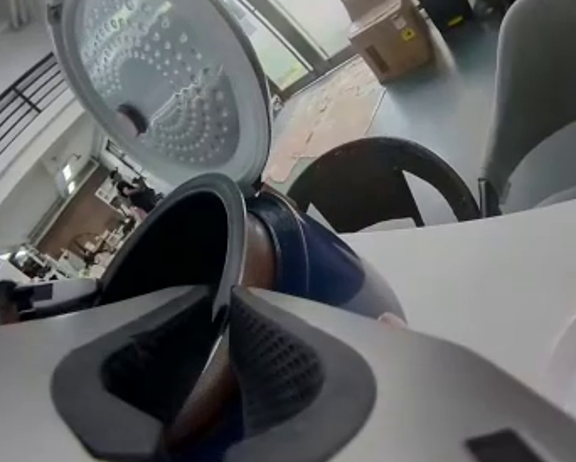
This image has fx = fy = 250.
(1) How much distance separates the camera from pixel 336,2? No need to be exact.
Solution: Maybe 2.4m.
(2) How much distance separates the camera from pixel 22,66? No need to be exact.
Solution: Maybe 2.8m.
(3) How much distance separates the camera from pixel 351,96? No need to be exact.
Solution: Maybe 2.4m.
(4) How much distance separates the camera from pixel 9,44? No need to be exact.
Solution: Maybe 2.4m.
